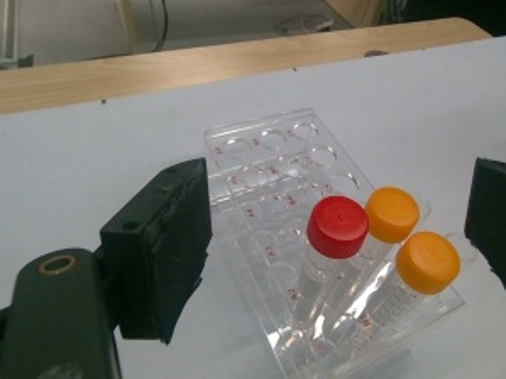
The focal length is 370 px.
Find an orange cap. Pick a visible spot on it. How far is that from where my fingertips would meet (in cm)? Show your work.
Where the fingertips would meet: at (334, 196), depth ≈ 11.2 cm
Orange cap: at (427, 256), depth ≈ 13.0 cm
Ahead = object depth - fingertip depth = 13.0 - 11.2 = 1.8 cm
Right of the fingertips ≈ 3.5 cm
Down from the fingertips ≈ 2.2 cm
Total distance = √(ahead² + right² + down²) = √(1.8² + 3.5² + 2.2²) = 4.5 cm
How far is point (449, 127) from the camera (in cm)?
38.8
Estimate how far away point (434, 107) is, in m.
0.410
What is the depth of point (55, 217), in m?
0.249
